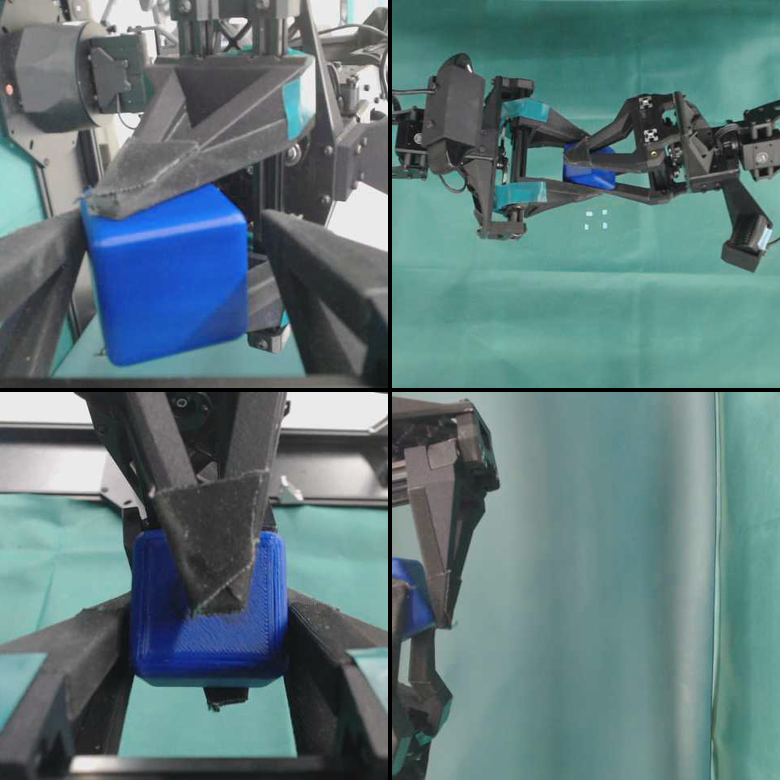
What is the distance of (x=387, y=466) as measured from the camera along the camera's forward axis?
71.2cm

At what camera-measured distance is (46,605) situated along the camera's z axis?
1.744 feet

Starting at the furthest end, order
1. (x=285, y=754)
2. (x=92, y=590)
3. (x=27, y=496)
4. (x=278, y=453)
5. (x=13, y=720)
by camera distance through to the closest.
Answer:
(x=278, y=453) → (x=27, y=496) → (x=92, y=590) → (x=285, y=754) → (x=13, y=720)

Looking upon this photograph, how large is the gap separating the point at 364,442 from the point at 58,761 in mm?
746

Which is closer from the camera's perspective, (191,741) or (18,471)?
(191,741)

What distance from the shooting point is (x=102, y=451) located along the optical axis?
72.4cm

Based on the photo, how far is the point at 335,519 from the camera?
0.62 metres

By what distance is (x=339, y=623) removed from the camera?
126 mm

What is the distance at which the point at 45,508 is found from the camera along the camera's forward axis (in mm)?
621

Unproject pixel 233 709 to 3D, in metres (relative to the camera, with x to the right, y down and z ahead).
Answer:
(0.035, 0.111, 0.463)

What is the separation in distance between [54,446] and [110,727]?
0.67 m

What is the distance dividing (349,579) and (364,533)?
0.247 feet

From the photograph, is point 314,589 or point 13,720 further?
point 314,589

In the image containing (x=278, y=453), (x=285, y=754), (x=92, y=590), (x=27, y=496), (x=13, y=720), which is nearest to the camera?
(x=13, y=720)

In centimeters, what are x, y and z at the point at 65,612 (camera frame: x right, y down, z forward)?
(-13.2, 2.7, 52.7)

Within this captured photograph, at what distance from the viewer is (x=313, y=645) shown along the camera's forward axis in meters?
0.12

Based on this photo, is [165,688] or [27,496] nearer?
[165,688]

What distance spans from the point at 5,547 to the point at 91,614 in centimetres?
49.0

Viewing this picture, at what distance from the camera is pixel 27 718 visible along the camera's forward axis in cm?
8.8

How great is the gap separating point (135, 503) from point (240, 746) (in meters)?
0.31

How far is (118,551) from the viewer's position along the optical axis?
0.58 metres

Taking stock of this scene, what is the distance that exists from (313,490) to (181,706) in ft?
1.17

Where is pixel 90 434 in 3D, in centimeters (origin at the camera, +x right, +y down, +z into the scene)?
(-14.8, -21.8, 73.9)
